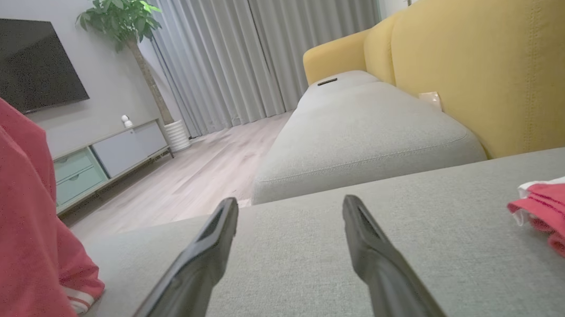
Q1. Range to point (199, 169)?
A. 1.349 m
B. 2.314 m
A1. B. 2.314 m

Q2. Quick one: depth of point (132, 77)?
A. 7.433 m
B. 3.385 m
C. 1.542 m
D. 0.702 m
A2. B. 3.385 m

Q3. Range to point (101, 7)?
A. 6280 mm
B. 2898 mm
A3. B. 2898 mm

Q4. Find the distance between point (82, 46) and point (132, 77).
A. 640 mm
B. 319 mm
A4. A. 640 mm

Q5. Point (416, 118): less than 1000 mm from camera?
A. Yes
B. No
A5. A. Yes

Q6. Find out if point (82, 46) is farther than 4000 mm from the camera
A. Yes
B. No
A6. B. No

